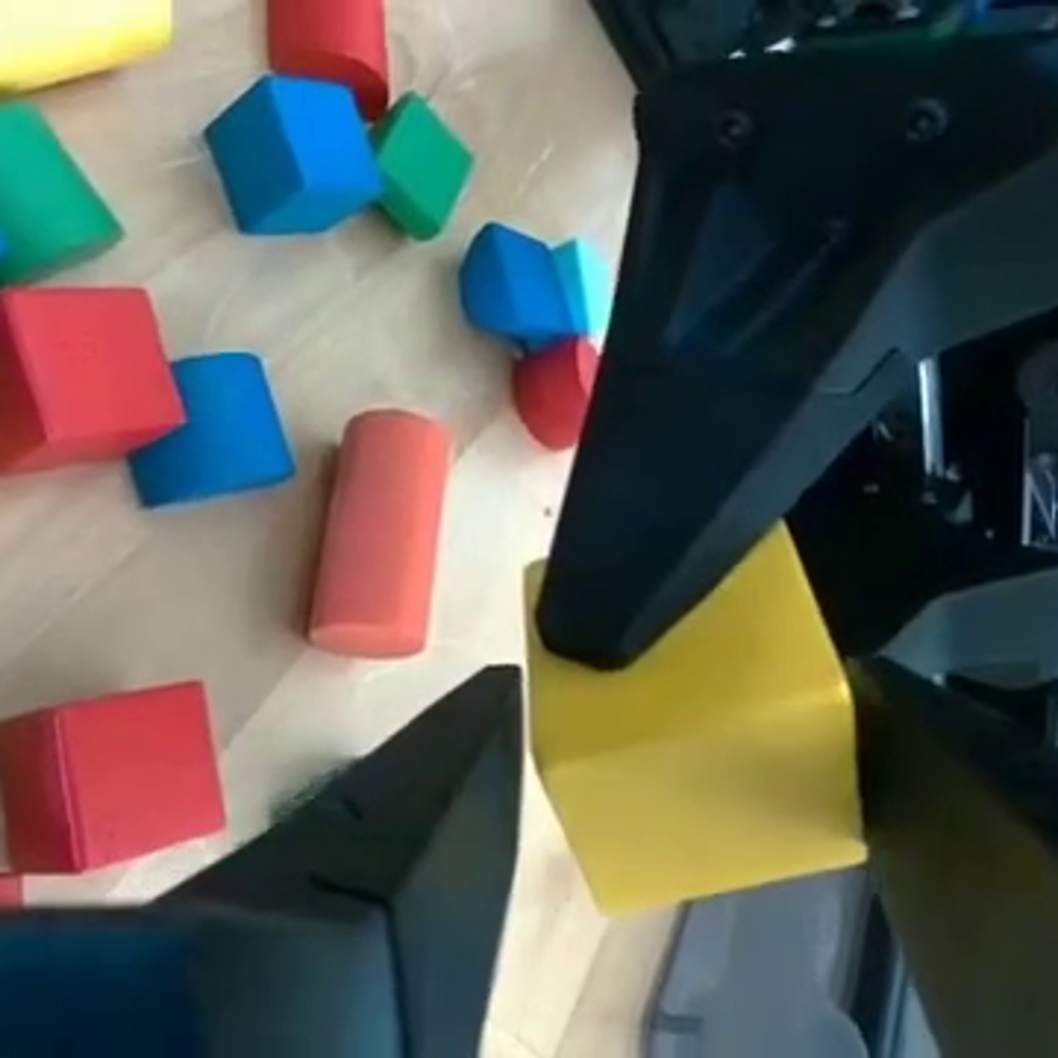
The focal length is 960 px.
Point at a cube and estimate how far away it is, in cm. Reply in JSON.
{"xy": [695, 733], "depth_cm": 9.1}
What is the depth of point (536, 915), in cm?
28.8
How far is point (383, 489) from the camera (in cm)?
24.3
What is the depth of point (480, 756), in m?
0.081
